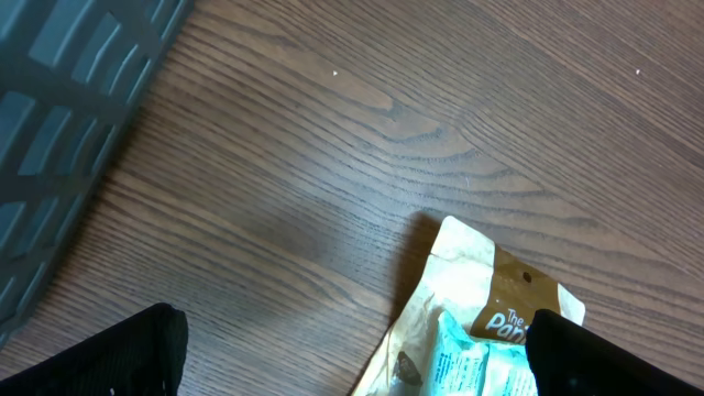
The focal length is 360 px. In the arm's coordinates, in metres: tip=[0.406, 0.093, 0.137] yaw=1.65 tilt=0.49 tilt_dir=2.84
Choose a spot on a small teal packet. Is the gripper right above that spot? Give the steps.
Small teal packet: at (477, 367)
Where the gripper would land: (308, 247)
Error right in the picture ≈ 0.098 m
Error up in the picture ≈ -0.068 m
Picture right, in the arm's axes = (cos(yaw), sin(yaw)) = (cos(1.65), sin(1.65)) = (-0.079, 0.997)
Picture up, in the arm's axes = (-sin(yaw), cos(yaw)) = (-0.997, -0.079)
Move = error right * picture right + error up * picture up = 0.098 * (-0.079, 0.997) + (-0.068) * (-0.997, -0.079) = (0.060, 0.103) m
New position = tip + move = (0.406, 0.093) + (0.060, 0.103) = (0.466, 0.196) m
Distance to move = sqrt(0.060^2 + 0.103^2) = 0.119 m
Lined up (within 0.02 m)? 0.119 >= 0.02, so no
